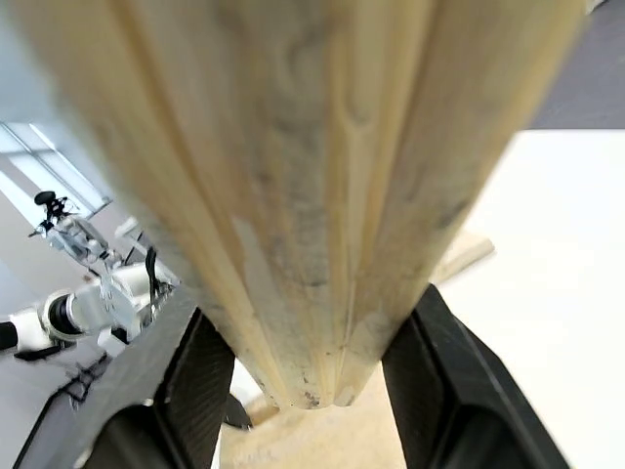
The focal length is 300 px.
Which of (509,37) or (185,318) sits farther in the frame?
(185,318)

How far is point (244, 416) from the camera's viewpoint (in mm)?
306

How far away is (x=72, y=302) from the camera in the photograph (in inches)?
15.02

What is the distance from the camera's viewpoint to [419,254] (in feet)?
0.167

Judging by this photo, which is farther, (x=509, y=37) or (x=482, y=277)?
(x=482, y=277)

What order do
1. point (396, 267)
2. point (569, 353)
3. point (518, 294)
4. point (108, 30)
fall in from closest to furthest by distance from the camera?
1. point (108, 30)
2. point (396, 267)
3. point (569, 353)
4. point (518, 294)

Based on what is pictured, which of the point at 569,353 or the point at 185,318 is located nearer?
the point at 185,318

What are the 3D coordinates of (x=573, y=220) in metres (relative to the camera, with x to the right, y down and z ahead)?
(0.258, -0.032, 0.290)

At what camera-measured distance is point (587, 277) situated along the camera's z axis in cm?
24.5

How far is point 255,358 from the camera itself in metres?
0.076

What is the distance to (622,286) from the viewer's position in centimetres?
22.5

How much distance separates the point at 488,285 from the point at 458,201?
0.954 ft

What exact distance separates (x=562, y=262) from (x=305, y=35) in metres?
0.330

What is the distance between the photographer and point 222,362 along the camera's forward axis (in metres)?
0.074

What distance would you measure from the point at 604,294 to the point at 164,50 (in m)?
0.318

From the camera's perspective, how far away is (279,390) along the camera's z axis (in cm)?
9.7

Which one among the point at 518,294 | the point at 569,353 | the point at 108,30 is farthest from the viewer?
the point at 518,294

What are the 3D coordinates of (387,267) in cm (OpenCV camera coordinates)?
(1.4, 0.3, 5.2)

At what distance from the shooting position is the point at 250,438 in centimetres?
29.9

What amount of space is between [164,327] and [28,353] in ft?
1.599

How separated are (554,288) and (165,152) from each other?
317 millimetres

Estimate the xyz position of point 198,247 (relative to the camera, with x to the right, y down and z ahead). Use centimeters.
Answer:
(-1.8, -0.1, 4.9)

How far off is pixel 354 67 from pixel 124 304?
15.31 inches
